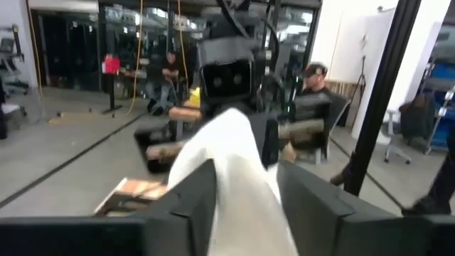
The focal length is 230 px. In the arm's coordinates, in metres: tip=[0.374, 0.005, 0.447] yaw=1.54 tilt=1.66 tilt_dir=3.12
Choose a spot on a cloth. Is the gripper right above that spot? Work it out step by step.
Cloth: pixel (231, 177)
Spot straight below the gripper: (245, 206)
Error right in the picture ≈ -0.009 m
Error up in the picture ≈ 0.002 m
Picture right, in the arm's axes = (cos(yaw), sin(yaw)) = (cos(1.54), sin(1.54)) = (0.031, 1.000)
Picture up, in the arm's axes = (-sin(yaw), cos(yaw)) = (-1.000, 0.031)
Move = error right × picture right + error up × picture up = -0.009 × (0.031, 1.000) + 0.002 × (-1.000, 0.031) = (-0.002, -0.009) m
Goal = tip + move = (0.374, 0.005) + (-0.002, -0.009) = (0.372, -0.004) m
Length of the move = √((-0.002)² + (-0.009)²) = 0.009 m
Lined up (within 0.02 m)? 0.009 < 0.02, so yes
